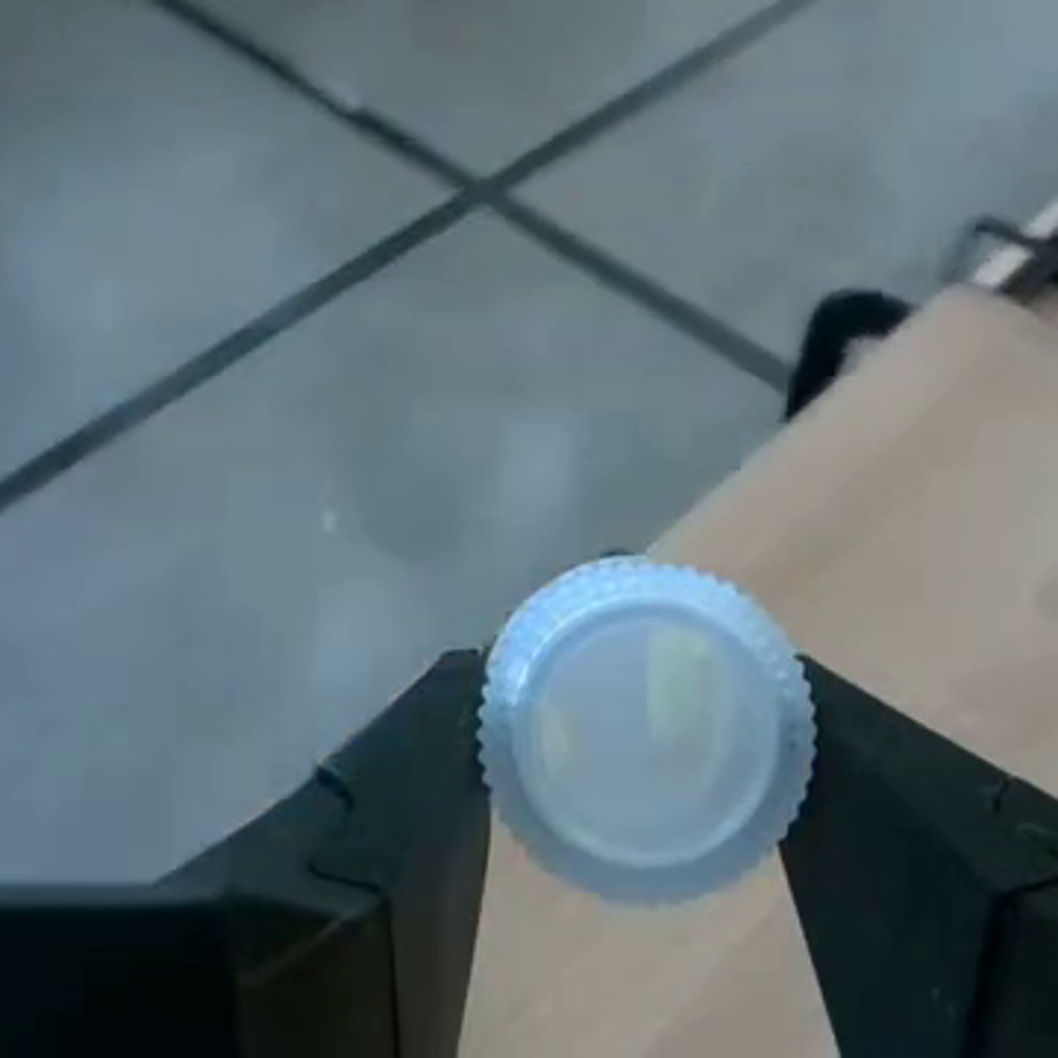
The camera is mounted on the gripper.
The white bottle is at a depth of 0.09 meters.
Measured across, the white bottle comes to 0.03 meters.
